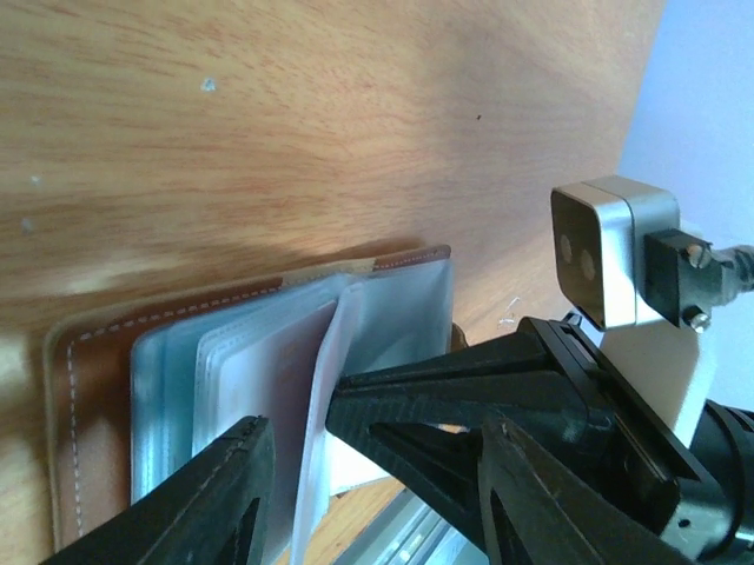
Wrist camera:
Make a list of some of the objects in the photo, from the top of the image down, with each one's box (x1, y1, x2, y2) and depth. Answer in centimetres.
- silver camera: [551, 177, 680, 330], 12.9 cm
- brown leather wallet: [45, 246, 450, 551], 9.0 cm

